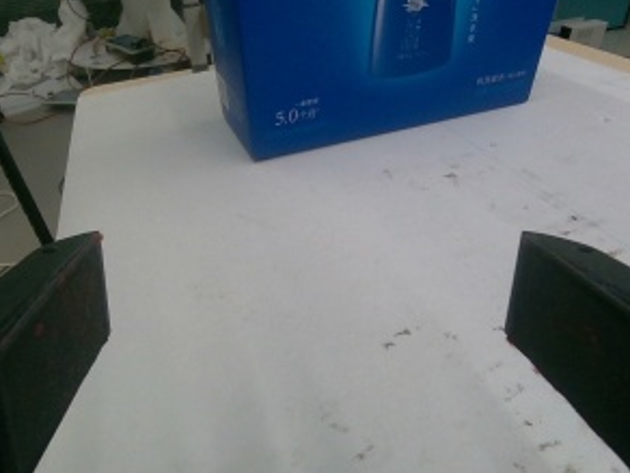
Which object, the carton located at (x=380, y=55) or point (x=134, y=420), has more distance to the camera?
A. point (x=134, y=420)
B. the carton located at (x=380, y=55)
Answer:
B.
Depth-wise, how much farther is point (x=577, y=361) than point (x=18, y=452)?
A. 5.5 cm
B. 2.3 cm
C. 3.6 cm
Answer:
B.
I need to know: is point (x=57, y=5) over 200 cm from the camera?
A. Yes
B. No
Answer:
A.
